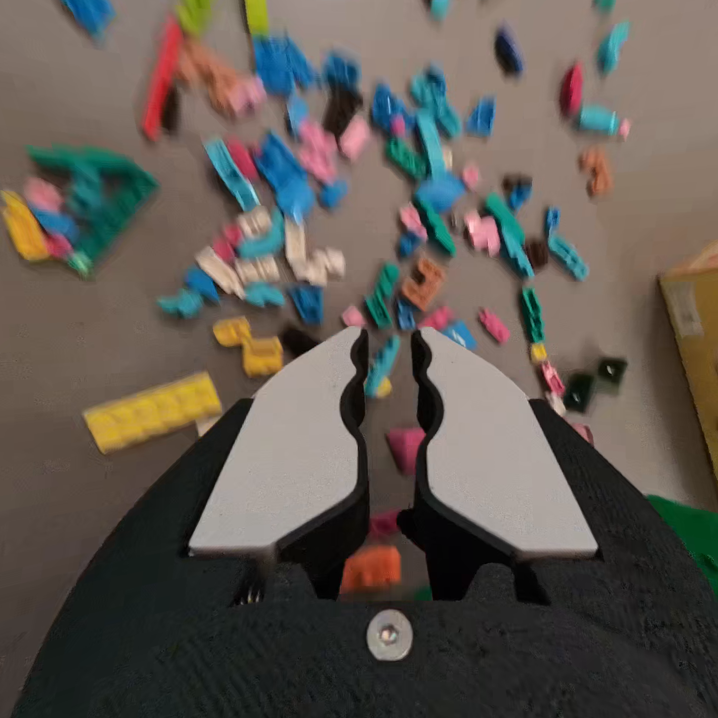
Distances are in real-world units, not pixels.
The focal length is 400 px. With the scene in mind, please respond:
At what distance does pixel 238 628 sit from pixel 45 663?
2.5 cm

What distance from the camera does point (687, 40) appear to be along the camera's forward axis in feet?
0.79

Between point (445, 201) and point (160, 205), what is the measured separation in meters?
0.13

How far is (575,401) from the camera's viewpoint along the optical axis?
23.0 centimetres

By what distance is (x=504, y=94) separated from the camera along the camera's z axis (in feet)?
0.69

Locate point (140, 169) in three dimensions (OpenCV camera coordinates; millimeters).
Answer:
(-87, -77, 170)

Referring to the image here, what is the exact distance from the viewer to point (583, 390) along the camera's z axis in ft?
0.74

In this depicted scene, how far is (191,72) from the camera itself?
17.2 cm

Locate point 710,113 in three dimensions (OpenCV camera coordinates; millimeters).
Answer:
(241, -168, 251)

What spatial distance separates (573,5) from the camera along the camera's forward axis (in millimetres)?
219

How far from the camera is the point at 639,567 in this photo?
0.189ft

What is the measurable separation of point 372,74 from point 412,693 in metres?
0.23

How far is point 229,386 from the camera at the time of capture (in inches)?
7.39

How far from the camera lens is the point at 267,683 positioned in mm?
47

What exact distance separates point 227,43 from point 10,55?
78 millimetres

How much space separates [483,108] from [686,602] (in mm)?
226

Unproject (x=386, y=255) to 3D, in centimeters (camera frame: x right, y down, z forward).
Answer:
(1.5, -5.3, 20.2)
